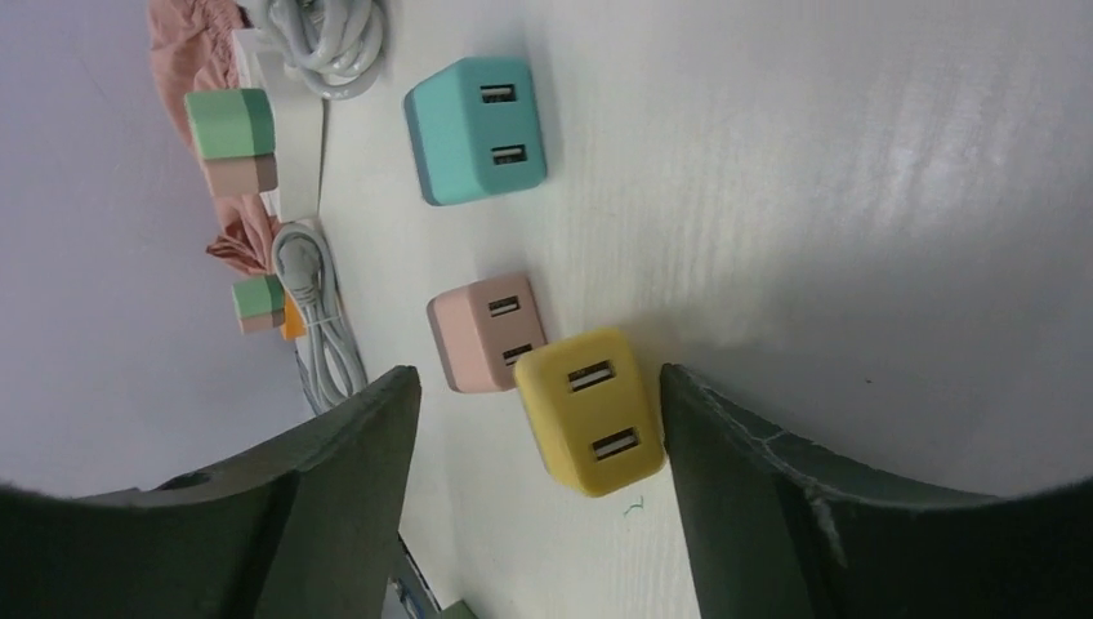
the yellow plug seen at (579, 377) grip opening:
33 millimetres
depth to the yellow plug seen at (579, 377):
152 millimetres
